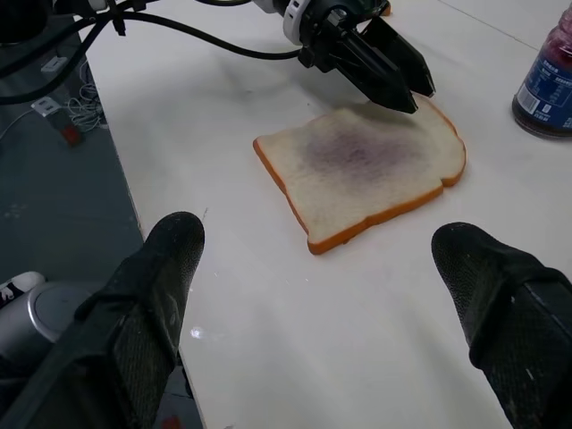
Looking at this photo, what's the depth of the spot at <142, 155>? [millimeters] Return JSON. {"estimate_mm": 292}
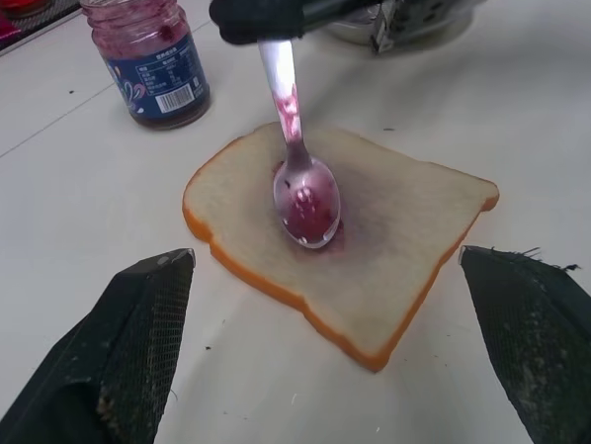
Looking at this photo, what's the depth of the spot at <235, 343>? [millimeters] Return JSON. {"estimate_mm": 165}
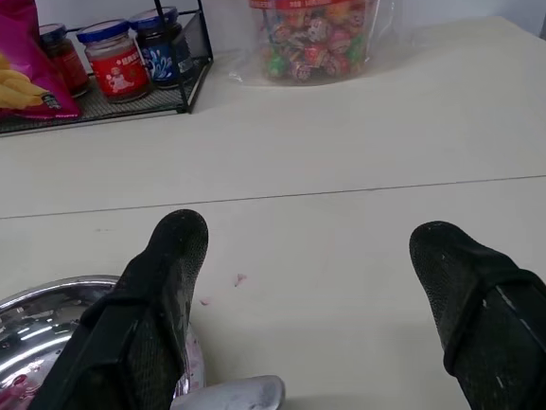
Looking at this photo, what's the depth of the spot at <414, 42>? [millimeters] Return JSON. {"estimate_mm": 514}
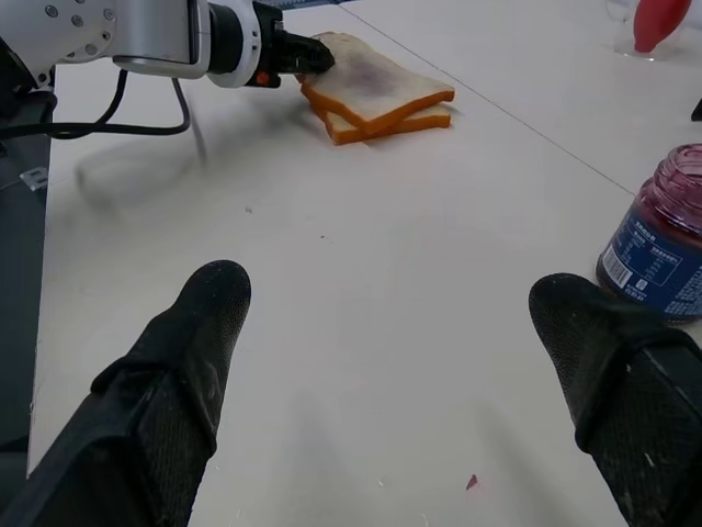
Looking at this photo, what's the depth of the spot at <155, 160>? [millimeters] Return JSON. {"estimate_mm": 343}
